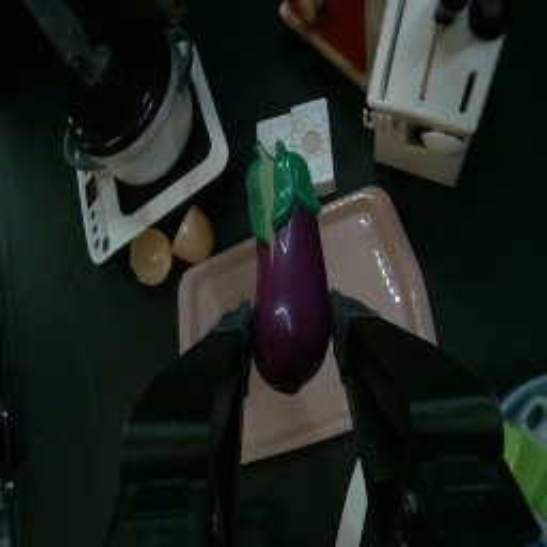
Operator: The spot at 33,295 further away than the spot at 460,280?
(a) No
(b) Yes
Robot: (b) Yes
Operator: Can you tell how far the spot at 340,112 is from the camera?
(a) 24.3 centimetres
(b) 37.5 centimetres
Robot: (b) 37.5 centimetres
Operator: Tell me the distance between the camera and the spot at 35,449.
(a) 11.9 centimetres
(b) 38.6 centimetres
(c) 21.4 centimetres
(d) 69.5 centimetres
Robot: (b) 38.6 centimetres
Operator: Give me the direct distance from the spot at 460,280 to the spot at 503,161.
(a) 21.9 centimetres
(b) 10.0 centimetres
(c) 4.6 centimetres
Robot: (b) 10.0 centimetres
Operator: The spot at 313,505 is how far from the camera?
(a) 29.6 centimetres
(b) 60.5 centimetres
Robot: (a) 29.6 centimetres
Operator: Say the depth of the spot at 257,475.
(a) 19.6 centimetres
(b) 31.4 centimetres
Robot: (b) 31.4 centimetres
